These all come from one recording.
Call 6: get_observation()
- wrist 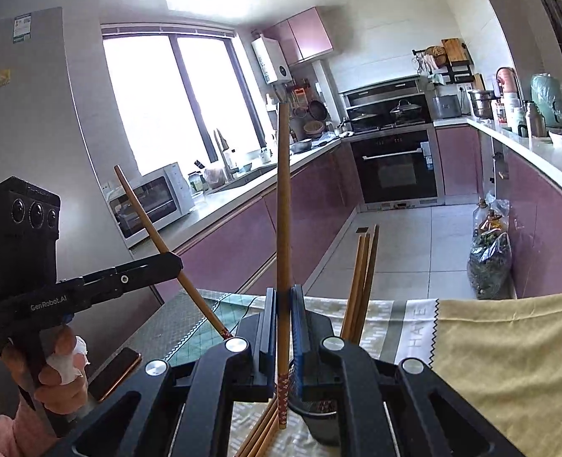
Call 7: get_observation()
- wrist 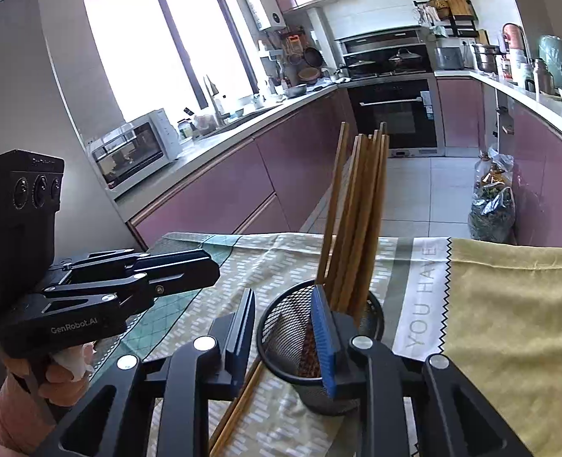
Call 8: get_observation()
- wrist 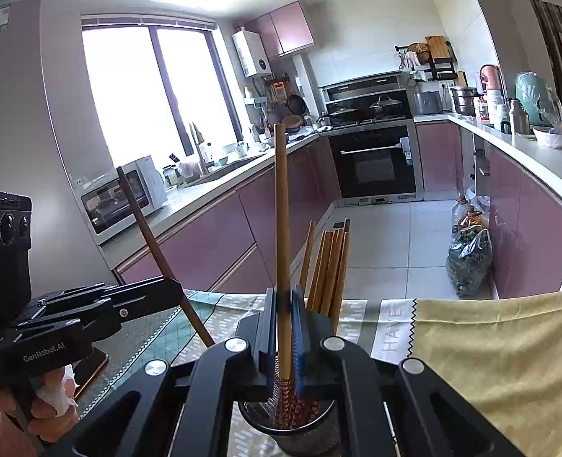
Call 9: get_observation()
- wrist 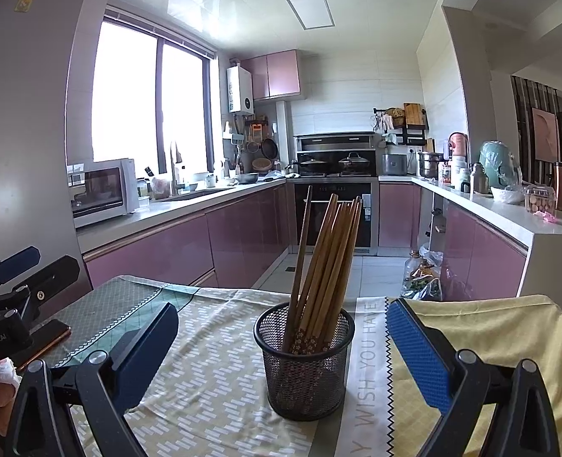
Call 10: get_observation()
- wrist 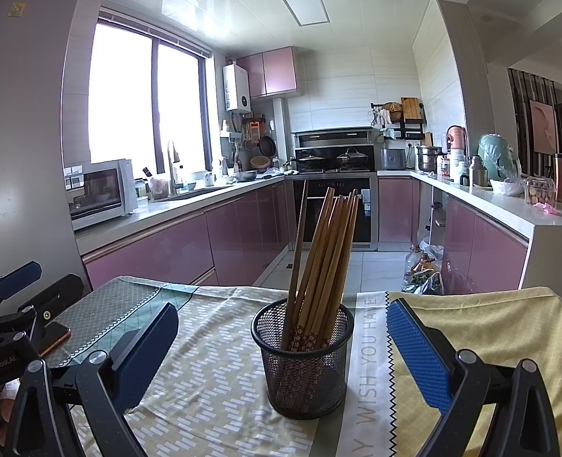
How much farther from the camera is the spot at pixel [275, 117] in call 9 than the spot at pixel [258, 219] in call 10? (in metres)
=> 0.89
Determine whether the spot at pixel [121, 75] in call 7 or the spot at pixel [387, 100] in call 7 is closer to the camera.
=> spot at pixel [121, 75] in call 7
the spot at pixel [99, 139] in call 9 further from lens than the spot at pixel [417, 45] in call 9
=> nope
